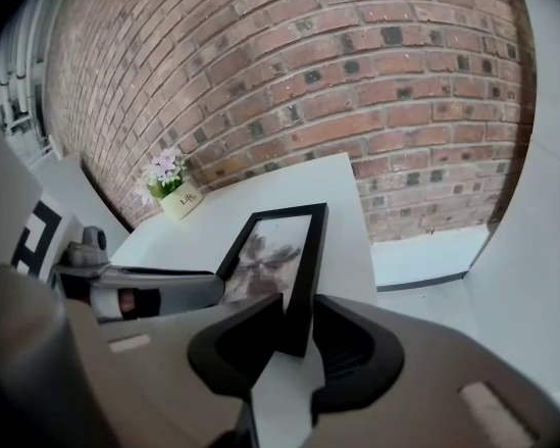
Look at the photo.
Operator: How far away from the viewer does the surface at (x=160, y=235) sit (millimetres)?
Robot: 441 millimetres.
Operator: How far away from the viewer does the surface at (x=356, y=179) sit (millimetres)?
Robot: 373 millimetres.
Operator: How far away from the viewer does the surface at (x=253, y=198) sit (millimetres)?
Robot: 312 millimetres.
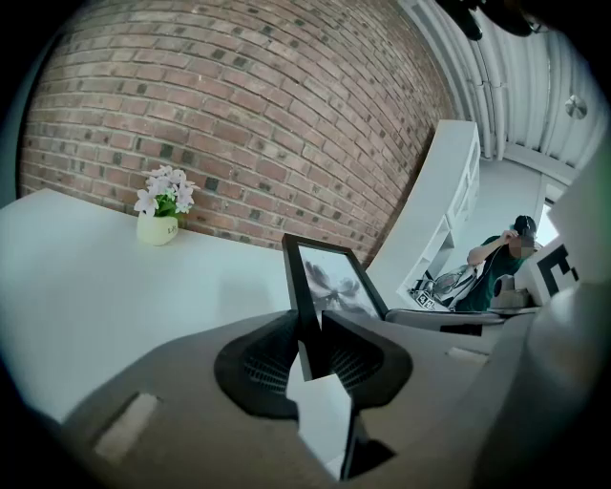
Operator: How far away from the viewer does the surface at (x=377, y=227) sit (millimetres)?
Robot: 850 millimetres.
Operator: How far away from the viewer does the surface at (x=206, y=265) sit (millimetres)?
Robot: 324 millimetres.
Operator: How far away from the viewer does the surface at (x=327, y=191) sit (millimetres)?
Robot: 591 millimetres.
